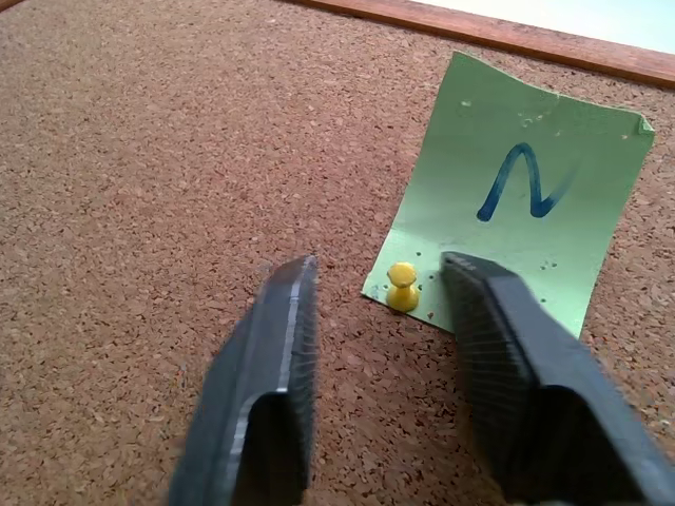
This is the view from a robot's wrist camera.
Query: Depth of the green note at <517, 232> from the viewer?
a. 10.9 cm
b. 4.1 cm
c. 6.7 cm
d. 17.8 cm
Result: a
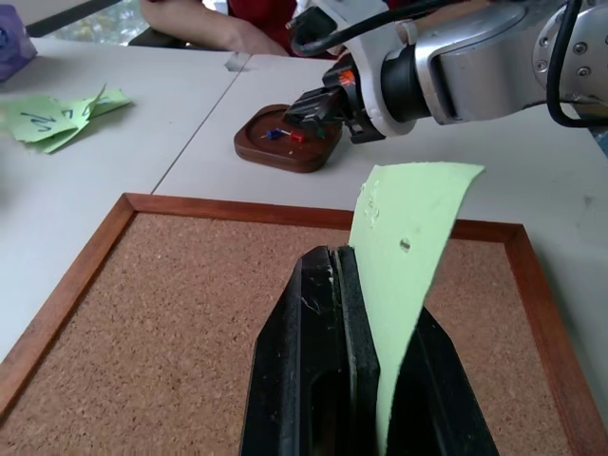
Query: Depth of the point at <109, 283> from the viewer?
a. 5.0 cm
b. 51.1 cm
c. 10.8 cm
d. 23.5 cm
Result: d
